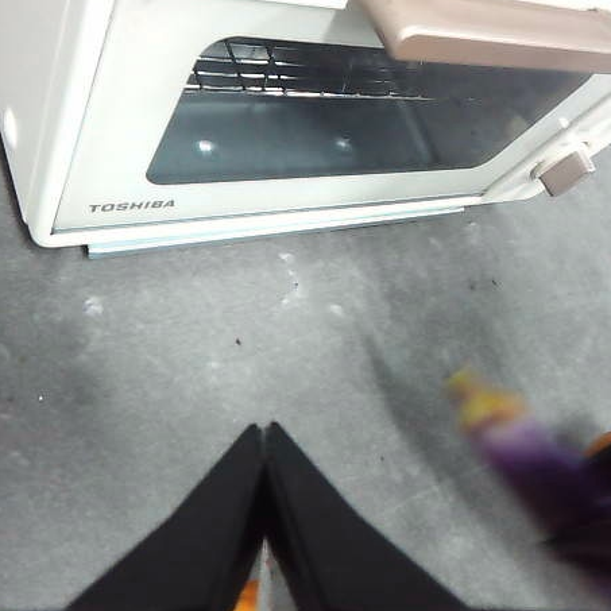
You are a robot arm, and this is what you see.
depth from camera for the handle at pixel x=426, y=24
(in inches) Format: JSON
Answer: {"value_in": 7.5}
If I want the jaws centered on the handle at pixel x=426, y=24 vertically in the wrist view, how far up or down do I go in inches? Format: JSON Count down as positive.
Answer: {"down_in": -3.2}
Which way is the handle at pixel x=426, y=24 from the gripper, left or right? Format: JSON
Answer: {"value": "right"}
